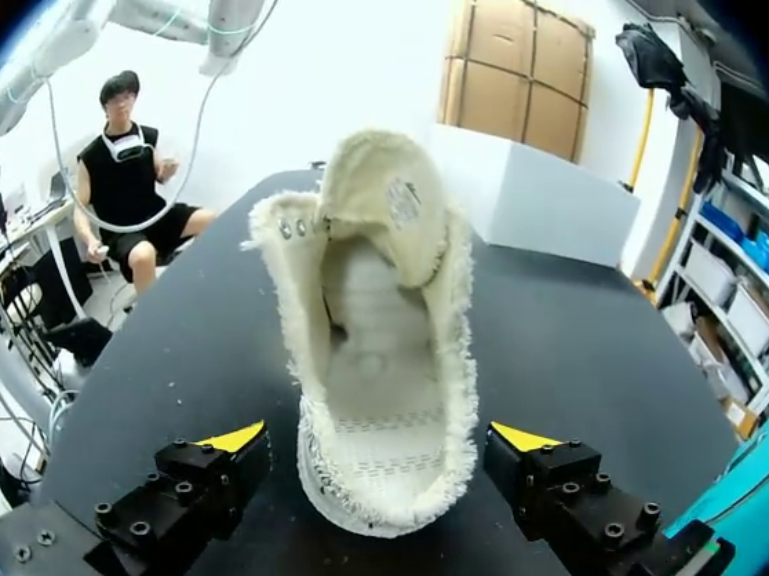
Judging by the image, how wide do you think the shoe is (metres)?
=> 0.071 m
